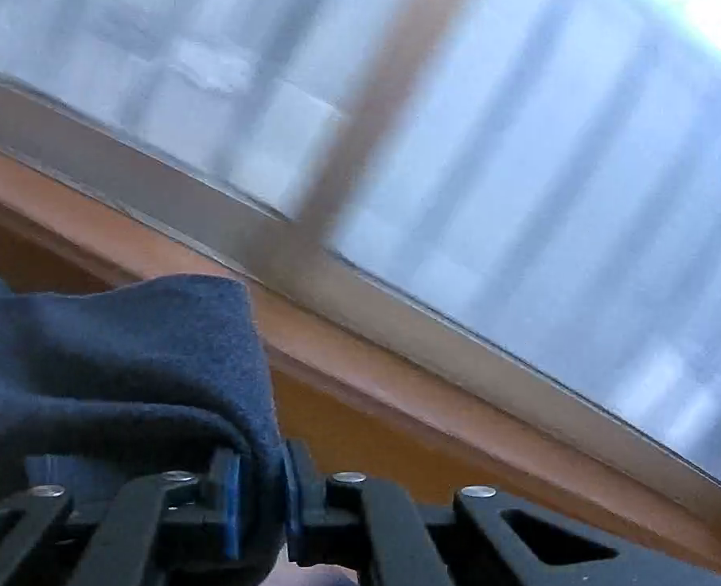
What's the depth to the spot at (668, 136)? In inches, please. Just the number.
19.2
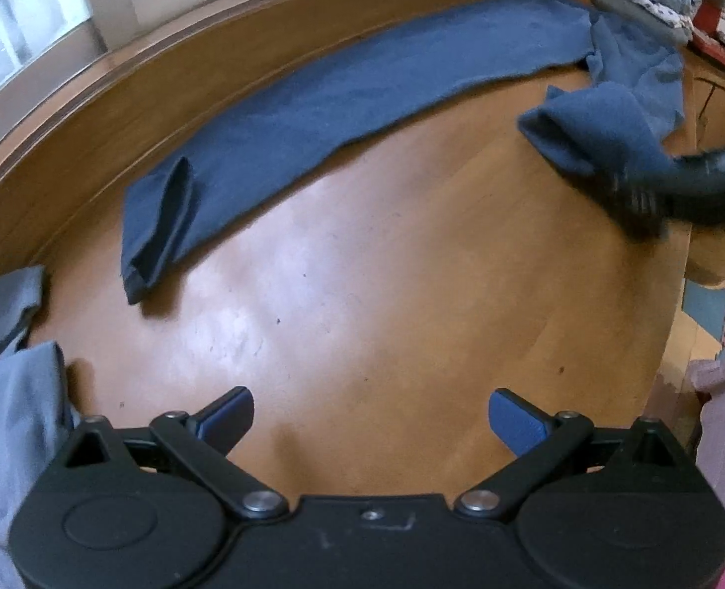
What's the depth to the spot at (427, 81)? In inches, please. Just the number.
11.9
